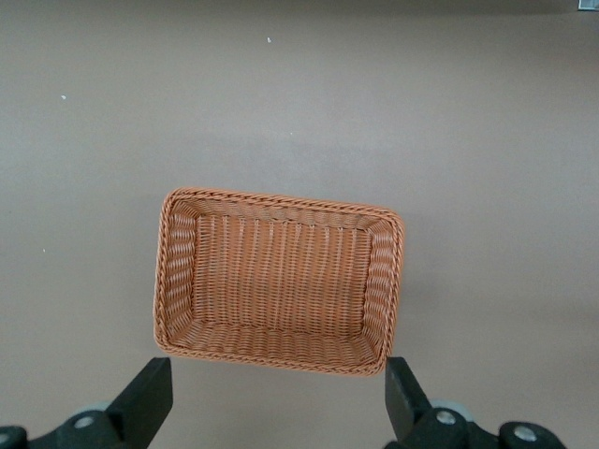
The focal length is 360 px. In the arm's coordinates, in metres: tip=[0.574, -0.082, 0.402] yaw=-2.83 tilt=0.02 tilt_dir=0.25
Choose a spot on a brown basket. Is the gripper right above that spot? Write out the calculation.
Brown basket: pixel (282, 202)
Where the gripper would land: (302, 245)
Error right in the image ≈ -0.024 m
Error up in the image ≈ 0.069 m
Image right, in the arm's axes = (cos(yaw), sin(yaw)) = (cos(-2.83), sin(-2.83)) = (-0.952, -0.307)
Image up, in the arm's axes = (-sin(yaw), cos(yaw)) = (0.307, -0.952)
Move = error right × image right + error up × image up = -0.024 × (-0.952, -0.307) + 0.069 × (0.307, -0.952) = (0.044, -0.058) m
New position = tip + move = (0.574, -0.082) + (0.044, -0.058) = (0.618, -0.140) m
Length of the move = √(0.044² + (-0.058)²) = 0.073 m
Lined up (within 0.02 m)? 0.073 ≥ 0.02, so no
